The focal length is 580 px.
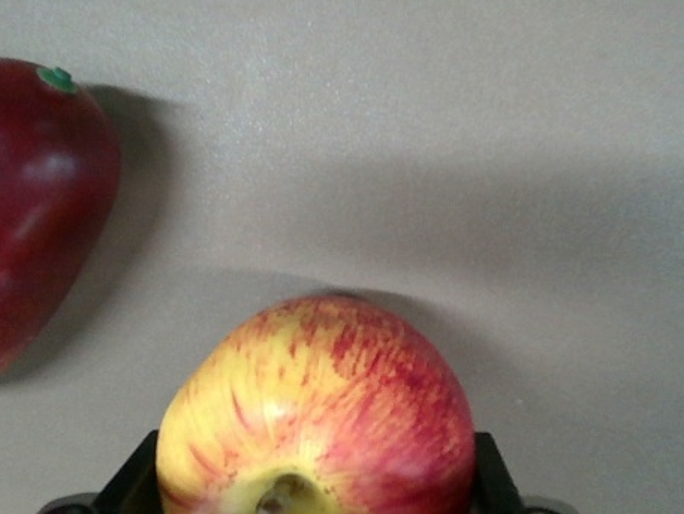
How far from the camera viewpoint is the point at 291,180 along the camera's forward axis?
172mm

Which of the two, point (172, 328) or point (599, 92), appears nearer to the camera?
point (599, 92)

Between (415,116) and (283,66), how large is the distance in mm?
41

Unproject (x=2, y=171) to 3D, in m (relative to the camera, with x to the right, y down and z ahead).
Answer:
(-0.077, -0.019, 0.133)

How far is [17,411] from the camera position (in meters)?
0.199

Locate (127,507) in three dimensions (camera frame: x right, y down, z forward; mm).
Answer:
(-45, 53, 123)

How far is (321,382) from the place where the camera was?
114 millimetres

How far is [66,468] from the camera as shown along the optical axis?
199mm

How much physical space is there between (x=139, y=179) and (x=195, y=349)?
56 millimetres

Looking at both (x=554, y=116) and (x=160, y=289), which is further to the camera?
(x=160, y=289)

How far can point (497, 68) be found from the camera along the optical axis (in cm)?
15.9

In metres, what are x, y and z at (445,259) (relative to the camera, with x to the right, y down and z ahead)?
(0.030, 0.001, 0.169)

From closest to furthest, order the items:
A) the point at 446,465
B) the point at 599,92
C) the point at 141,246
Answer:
1. the point at 446,465
2. the point at 599,92
3. the point at 141,246

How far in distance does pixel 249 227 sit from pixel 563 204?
9.2 cm

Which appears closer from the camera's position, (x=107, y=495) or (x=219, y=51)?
(x=107, y=495)

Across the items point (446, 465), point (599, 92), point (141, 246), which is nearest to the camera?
point (446, 465)

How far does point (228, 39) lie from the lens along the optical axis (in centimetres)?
16.9

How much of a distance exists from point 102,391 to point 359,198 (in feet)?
0.350

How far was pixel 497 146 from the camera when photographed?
0.162 m

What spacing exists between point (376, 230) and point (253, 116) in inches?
1.94

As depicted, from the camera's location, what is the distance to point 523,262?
0.545ft

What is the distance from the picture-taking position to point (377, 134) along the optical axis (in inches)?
6.55

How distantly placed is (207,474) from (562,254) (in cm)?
11.1
